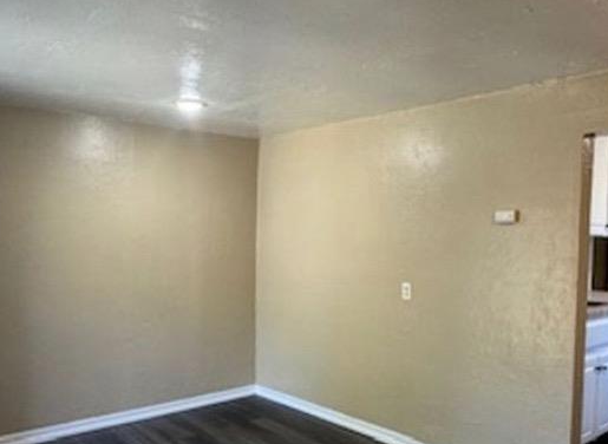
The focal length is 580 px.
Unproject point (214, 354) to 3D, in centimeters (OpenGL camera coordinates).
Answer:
(-79, -120, -511)

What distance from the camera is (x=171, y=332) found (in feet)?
15.9

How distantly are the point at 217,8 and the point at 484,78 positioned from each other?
1.64m

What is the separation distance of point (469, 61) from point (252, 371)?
3517 millimetres

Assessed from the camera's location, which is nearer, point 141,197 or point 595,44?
point 595,44

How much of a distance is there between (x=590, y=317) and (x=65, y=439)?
12.3 ft

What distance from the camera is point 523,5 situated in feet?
7.31

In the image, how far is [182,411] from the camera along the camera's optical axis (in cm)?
484

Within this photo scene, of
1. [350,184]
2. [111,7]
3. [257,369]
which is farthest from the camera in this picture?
[257,369]

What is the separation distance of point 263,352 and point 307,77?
2875mm

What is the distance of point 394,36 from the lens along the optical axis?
8.56 feet

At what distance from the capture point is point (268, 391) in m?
5.27

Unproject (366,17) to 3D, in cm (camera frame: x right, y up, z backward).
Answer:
(25, 79, -239)

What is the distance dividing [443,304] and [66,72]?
265cm

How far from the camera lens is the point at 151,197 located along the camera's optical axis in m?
4.74

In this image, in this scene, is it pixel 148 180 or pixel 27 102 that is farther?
pixel 148 180

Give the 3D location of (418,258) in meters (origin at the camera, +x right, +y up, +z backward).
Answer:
(0.79, -0.27, -4.00)

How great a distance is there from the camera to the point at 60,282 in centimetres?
428

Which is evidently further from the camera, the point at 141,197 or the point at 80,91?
the point at 141,197

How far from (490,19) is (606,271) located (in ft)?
15.1

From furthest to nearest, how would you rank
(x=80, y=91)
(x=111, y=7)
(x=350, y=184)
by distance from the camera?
(x=350, y=184) > (x=80, y=91) > (x=111, y=7)

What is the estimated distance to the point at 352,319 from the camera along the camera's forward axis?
4.48 meters

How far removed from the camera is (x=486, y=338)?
3.56 meters
